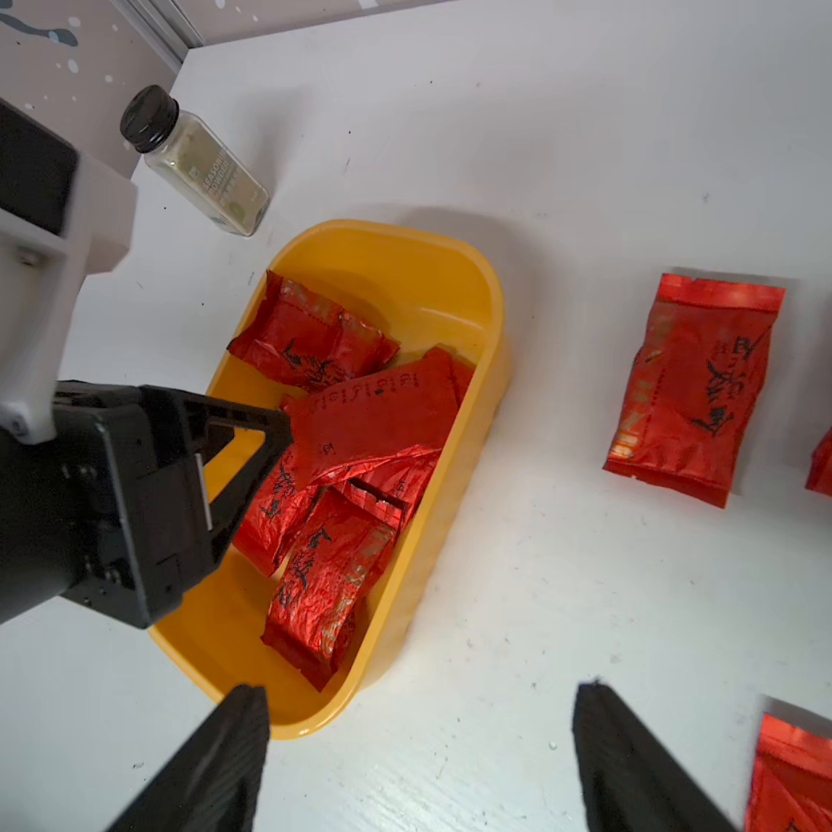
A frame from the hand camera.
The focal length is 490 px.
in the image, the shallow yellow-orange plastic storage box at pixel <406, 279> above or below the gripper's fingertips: above
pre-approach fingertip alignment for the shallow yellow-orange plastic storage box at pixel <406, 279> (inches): left: 0.3, then up: 1.2
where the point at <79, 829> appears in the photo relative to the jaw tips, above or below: below
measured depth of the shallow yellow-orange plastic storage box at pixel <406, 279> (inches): 11.8
